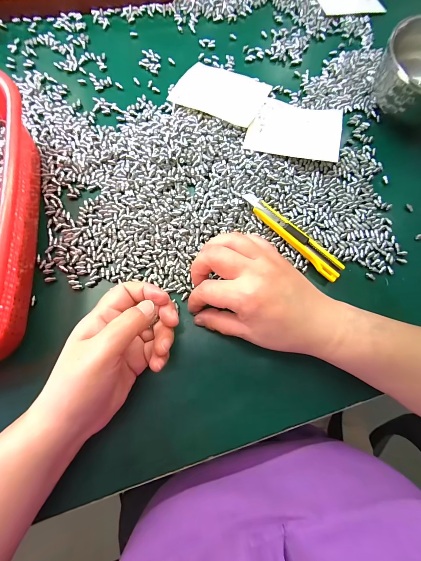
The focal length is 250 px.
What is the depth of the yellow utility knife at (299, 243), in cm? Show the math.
Opposite edges: (244, 194), (339, 276)
Real span across the line of sight ≈ 13.6 cm
Apparent span = sqrt((339 - 244)^2 + (276 - 194)^2) = 125 px
Distance from the camera = focal length * real span / apparent span = 250 * 13.6 / 125 = 27.2 cm
